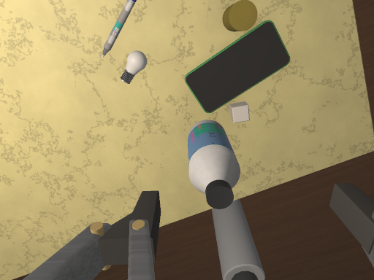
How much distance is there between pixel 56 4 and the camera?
359mm

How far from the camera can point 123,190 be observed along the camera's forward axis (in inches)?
18.77

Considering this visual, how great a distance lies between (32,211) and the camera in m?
0.493

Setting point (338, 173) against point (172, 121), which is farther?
point (338, 173)

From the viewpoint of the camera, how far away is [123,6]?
0.361 meters

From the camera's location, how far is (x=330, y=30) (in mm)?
376

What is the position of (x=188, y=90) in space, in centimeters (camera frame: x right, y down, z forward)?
(0.2, -7.9, 40.7)

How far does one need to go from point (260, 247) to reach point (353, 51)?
122.3 cm

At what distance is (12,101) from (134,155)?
0.691ft

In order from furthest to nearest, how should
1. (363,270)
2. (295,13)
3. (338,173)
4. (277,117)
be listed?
(363,270)
(338,173)
(277,117)
(295,13)

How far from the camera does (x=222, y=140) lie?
0.348 metres

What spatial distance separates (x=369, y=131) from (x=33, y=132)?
568 millimetres

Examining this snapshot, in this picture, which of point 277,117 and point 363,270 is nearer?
point 277,117

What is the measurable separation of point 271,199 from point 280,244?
11.84 inches

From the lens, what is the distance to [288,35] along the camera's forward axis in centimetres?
37.8

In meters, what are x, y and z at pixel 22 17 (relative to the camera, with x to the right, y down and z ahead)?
(-0.234, -0.175, 0.365)

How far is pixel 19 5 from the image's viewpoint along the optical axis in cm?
35.9
